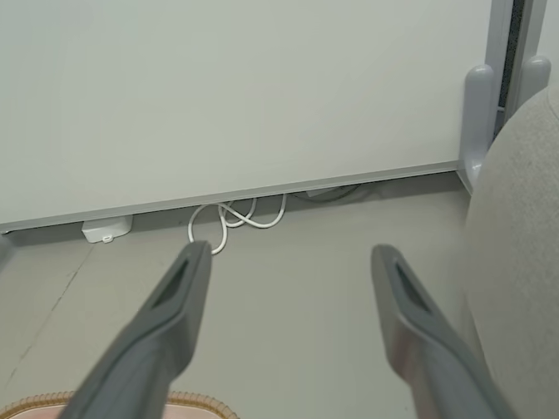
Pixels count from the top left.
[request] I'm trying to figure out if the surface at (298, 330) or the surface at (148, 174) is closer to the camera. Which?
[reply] The surface at (298, 330).
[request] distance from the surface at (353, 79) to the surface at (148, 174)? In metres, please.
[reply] 0.391 m.
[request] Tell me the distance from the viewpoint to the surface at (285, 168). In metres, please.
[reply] 0.723 m.
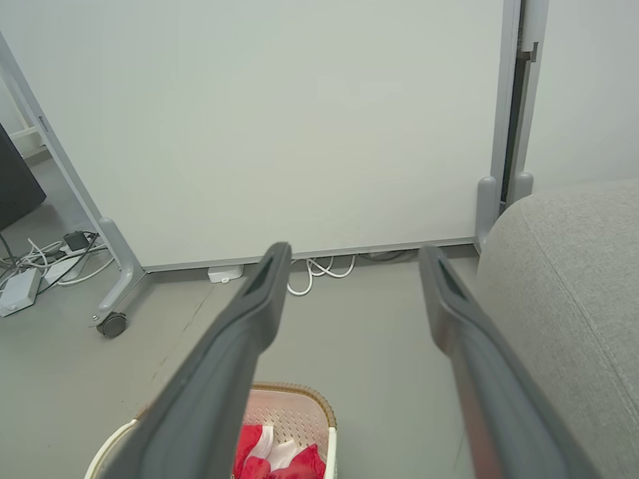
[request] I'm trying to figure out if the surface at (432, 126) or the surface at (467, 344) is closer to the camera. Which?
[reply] The surface at (467, 344).
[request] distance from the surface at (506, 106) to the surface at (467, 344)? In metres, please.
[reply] 0.703 m.
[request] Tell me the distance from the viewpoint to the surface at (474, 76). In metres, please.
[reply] 0.586 m.
